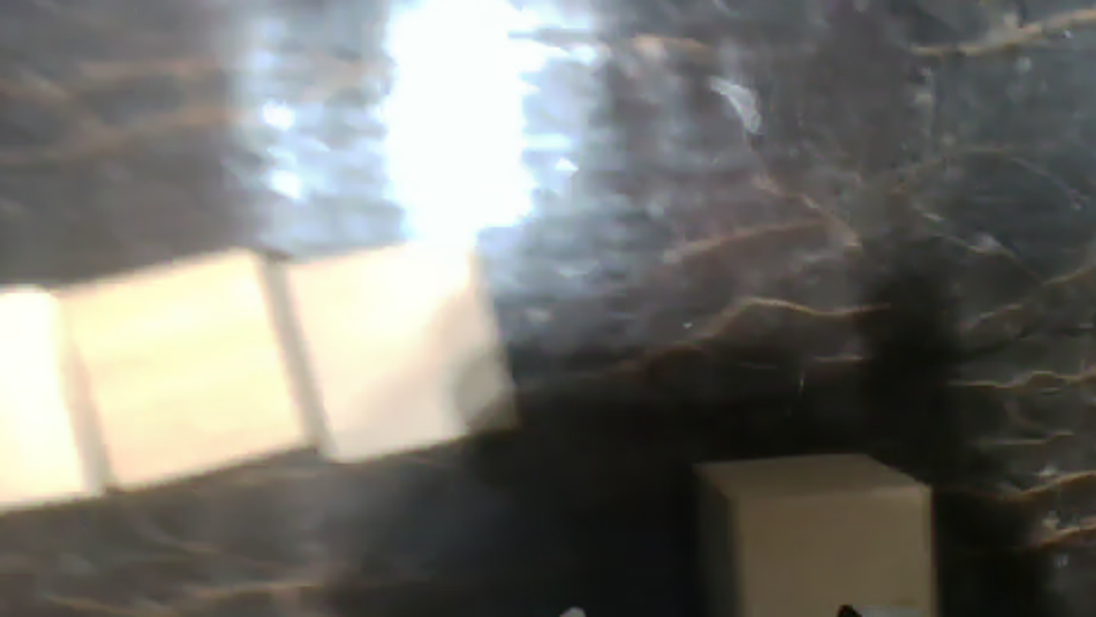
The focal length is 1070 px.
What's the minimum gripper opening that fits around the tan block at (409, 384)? 2 in wide.
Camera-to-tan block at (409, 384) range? Roughly 10 in from the viewpoint.
